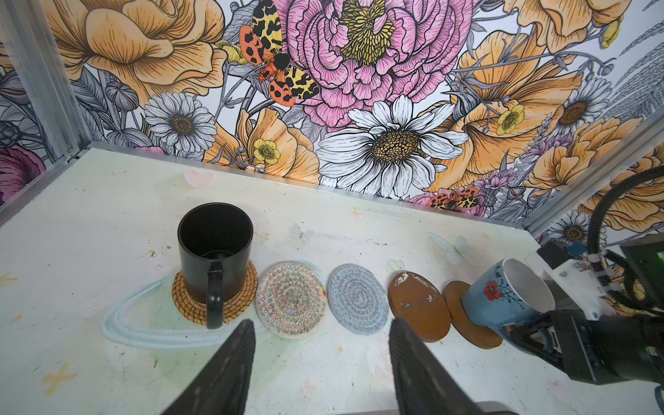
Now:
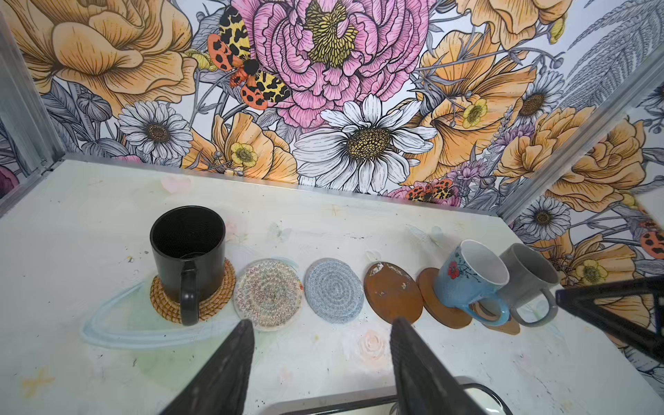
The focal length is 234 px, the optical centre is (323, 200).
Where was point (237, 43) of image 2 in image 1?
[269, 35]
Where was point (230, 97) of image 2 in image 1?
[258, 91]
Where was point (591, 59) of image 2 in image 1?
[644, 67]
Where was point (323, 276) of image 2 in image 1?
[346, 283]
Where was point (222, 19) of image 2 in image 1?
[256, 10]
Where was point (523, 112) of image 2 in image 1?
[562, 121]
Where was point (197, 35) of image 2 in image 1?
[230, 26]
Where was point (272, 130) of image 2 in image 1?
[297, 127]
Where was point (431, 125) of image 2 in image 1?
[462, 130]
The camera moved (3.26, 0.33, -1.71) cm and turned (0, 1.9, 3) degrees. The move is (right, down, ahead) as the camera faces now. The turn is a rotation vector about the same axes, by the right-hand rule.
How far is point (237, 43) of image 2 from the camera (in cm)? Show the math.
Same point in image 1: (269, 35)
Lens distortion: small, but non-square pixels can throw off triangulation
Depth by eye ≈ 39.9 cm
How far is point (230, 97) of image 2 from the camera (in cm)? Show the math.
Same point in image 1: (258, 91)
Lens distortion: small, but non-square pixels can throw off triangulation
Depth by eye ≈ 45.2 cm
